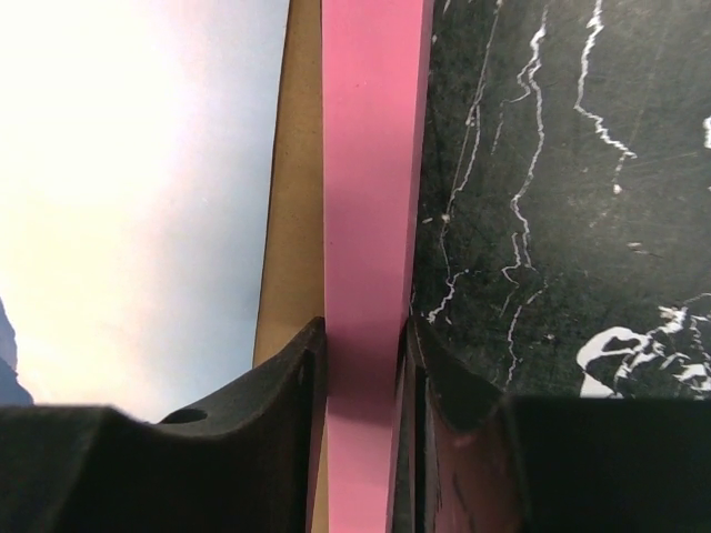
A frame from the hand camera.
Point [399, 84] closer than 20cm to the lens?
yes
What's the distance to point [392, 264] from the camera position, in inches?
4.6in
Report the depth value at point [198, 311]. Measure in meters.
0.174m
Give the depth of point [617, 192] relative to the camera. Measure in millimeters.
126mm
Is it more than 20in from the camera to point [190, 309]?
no
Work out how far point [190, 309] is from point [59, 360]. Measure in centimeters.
7.2cm
